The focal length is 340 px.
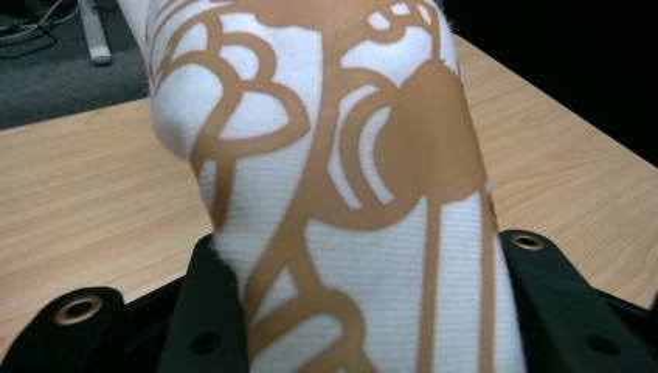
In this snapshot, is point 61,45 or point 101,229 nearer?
point 101,229

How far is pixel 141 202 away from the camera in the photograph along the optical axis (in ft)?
0.82

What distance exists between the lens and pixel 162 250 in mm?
228

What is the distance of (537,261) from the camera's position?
0.07 metres

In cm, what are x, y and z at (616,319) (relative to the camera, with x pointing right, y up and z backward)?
(5.0, -2.3, -5.8)

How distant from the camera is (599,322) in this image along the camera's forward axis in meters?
0.06

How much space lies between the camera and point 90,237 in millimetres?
228

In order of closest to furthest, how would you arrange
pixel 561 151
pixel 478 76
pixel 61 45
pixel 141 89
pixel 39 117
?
pixel 561 151, pixel 478 76, pixel 39 117, pixel 141 89, pixel 61 45

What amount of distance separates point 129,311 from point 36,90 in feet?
5.05

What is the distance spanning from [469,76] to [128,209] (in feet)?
1.31

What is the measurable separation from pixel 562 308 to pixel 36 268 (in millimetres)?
274

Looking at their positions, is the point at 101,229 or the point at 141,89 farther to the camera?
the point at 141,89

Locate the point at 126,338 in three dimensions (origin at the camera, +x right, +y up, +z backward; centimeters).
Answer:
(-4.0, -3.0, -6.7)

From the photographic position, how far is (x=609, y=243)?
0.927 ft

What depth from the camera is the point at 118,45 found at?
4.683 feet

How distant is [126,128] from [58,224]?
0.333ft

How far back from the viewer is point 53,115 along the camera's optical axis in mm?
1122

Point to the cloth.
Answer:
(342, 193)
